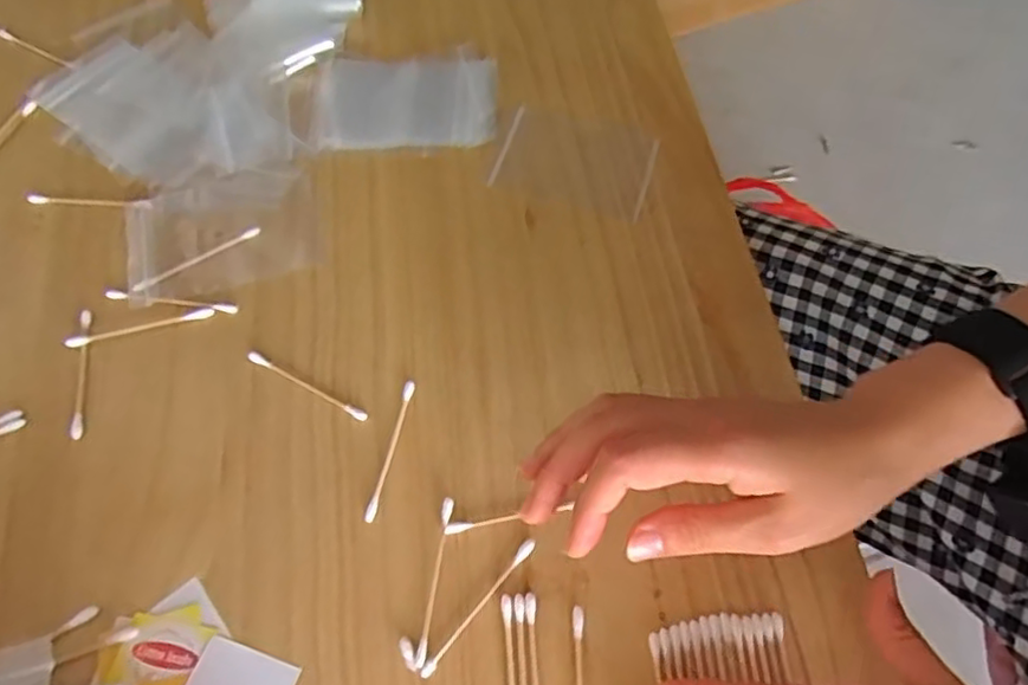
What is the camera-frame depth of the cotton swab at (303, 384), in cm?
36.7
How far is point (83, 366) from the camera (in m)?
0.360
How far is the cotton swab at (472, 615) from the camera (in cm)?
31.8
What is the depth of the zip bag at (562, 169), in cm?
45.2
